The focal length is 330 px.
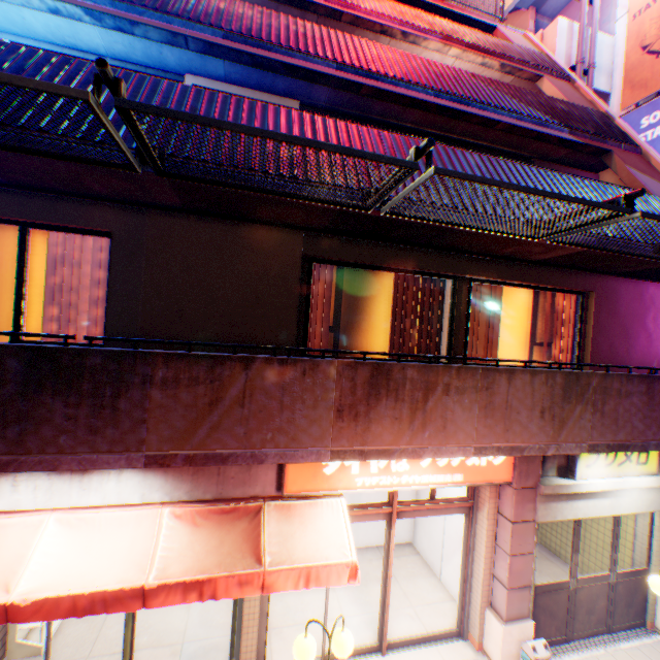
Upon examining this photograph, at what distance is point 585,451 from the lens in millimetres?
4953

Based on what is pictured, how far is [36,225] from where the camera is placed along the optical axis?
4.36 metres

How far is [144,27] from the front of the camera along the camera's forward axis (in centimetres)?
515

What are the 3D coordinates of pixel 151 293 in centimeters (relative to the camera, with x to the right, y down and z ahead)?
(-250, -51, 461)

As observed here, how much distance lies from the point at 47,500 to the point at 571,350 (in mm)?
9617

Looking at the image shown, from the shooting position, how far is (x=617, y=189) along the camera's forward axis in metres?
6.25

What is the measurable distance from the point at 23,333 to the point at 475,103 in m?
8.40

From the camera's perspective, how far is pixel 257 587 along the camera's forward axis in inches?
161

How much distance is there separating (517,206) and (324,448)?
4.40 m

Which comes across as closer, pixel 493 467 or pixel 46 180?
pixel 46 180

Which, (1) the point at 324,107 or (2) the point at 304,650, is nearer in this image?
(2) the point at 304,650

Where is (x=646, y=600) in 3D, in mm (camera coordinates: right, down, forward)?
(6604, 5656, 6895)

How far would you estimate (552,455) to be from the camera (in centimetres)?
615

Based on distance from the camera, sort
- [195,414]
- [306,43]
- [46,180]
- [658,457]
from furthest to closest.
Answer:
1. [658,457]
2. [306,43]
3. [46,180]
4. [195,414]

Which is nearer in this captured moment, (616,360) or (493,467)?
(493,467)

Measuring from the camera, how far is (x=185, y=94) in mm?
4297

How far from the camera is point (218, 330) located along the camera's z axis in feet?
15.9

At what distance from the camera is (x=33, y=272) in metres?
4.64

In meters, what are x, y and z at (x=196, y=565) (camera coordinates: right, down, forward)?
(-1.64, 2.90, 4.05)

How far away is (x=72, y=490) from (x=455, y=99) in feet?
30.2

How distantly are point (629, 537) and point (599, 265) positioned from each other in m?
6.26

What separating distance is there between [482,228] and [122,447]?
499 cm

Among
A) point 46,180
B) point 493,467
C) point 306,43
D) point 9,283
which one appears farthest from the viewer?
point 306,43
